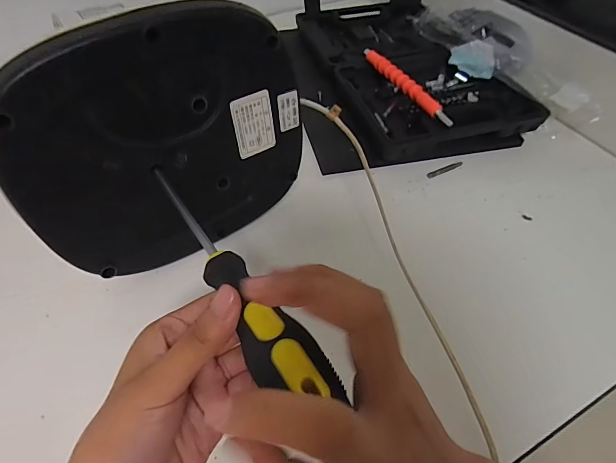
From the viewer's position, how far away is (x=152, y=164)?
0.882 ft

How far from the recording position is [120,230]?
0.938 feet

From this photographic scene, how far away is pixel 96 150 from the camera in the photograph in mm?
242

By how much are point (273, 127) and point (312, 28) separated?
1.049ft

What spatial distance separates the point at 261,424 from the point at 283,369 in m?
0.033

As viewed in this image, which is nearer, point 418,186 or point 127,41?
point 127,41

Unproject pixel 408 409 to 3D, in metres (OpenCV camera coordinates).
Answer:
(0.040, 0.071, 0.151)

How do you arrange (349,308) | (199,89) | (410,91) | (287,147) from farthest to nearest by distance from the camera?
1. (410,91)
2. (287,147)
3. (199,89)
4. (349,308)

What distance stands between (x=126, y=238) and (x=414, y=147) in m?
0.300

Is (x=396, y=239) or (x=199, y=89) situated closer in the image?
(x=199, y=89)

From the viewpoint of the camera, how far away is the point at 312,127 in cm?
46.7

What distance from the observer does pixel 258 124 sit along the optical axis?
0.306 metres

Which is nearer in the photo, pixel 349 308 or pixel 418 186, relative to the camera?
pixel 349 308

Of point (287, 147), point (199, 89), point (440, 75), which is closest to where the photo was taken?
point (199, 89)

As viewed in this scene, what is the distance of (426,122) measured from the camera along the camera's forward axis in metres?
0.417

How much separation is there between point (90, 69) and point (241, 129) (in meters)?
0.112

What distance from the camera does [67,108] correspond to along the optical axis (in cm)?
21.9

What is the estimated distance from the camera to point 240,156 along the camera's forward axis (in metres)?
0.312

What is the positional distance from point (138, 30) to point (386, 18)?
485 mm

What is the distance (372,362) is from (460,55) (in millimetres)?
490

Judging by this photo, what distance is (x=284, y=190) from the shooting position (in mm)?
363

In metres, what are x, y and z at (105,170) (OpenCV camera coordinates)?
(-0.138, -0.042, 0.252)

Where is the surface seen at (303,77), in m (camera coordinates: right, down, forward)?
(-0.008, -0.229, 0.557)
